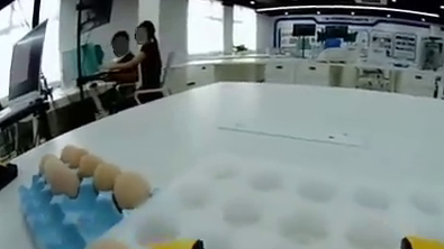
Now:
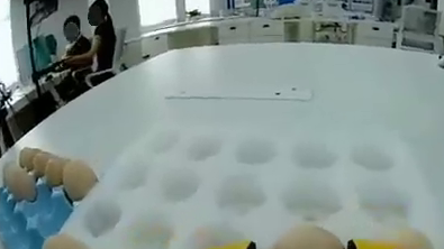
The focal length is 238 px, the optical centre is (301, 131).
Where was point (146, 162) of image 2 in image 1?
[204, 186]
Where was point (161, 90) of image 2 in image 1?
[212, 119]
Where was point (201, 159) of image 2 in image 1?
[262, 191]
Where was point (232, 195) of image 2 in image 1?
[294, 228]
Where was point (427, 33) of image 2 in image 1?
out of view
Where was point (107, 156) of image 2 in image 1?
[155, 173]
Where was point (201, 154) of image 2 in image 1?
[262, 186]
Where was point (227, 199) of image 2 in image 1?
[289, 230]
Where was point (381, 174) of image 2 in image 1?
[431, 218]
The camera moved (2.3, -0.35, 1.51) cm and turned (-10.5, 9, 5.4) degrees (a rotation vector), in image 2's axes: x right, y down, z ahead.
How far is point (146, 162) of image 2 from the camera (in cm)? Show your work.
Same point in image 1: (204, 186)
Lens distortion: too large to triangulate
Estimated depth ~ 19.3 cm
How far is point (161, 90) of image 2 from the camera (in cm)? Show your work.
Same point in image 1: (212, 119)
Lens distortion: too large to triangulate
Estimated depth ~ 47.1 cm
